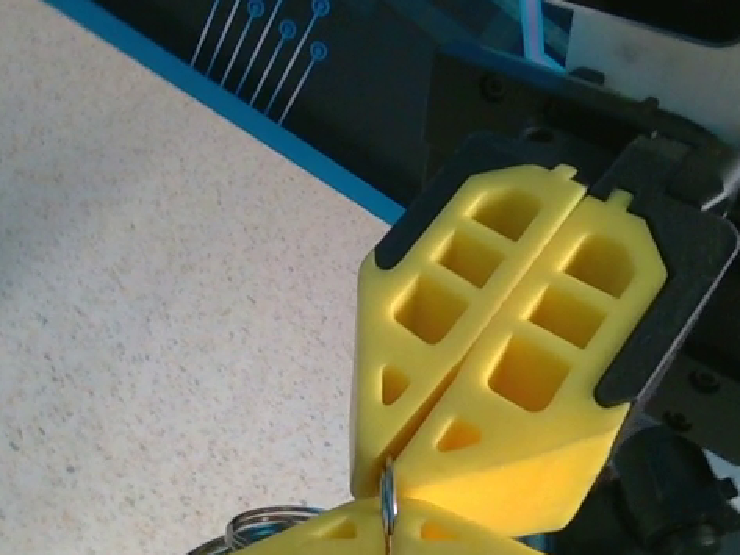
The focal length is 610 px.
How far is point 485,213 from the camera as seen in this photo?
112mm

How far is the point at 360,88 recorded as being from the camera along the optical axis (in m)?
0.646

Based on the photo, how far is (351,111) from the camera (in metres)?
0.663

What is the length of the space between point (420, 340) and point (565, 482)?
0.031 m

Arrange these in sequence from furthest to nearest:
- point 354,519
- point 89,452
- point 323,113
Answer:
point 323,113
point 89,452
point 354,519

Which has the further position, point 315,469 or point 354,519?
point 315,469

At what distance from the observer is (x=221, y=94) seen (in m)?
0.670

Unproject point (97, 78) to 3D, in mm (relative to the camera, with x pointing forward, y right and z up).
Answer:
(567, -249, 181)

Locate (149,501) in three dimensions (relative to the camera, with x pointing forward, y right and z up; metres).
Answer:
(0.348, -0.128, -0.130)

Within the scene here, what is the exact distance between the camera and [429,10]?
1.924ft

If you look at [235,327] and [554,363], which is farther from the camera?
[235,327]

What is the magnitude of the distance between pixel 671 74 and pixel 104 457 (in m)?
0.347

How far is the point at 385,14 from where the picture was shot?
59.8 cm

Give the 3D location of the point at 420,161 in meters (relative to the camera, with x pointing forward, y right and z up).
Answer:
(0.679, 0.056, 0.127)

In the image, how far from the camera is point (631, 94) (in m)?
0.133

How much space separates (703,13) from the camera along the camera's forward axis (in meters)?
0.099

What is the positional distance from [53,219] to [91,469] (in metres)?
0.193

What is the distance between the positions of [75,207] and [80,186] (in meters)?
0.023

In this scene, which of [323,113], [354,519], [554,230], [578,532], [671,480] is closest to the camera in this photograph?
[354,519]

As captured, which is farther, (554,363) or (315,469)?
(315,469)

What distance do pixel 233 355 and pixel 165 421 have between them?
76mm

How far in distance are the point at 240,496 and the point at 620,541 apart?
0.280m

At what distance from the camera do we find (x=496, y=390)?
10.0 centimetres
